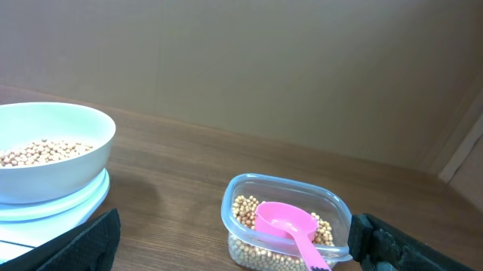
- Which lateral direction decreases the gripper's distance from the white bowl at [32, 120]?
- left
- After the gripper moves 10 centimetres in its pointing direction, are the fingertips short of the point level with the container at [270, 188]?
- yes
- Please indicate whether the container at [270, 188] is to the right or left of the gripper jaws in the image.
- right
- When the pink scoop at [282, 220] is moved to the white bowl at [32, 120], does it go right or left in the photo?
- left
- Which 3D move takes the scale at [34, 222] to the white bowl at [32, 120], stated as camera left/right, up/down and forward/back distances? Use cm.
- left: 7.0 centimetres; up: 11.5 centimetres; forward: 8.1 centimetres
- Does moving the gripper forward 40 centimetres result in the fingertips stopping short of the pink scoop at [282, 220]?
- no
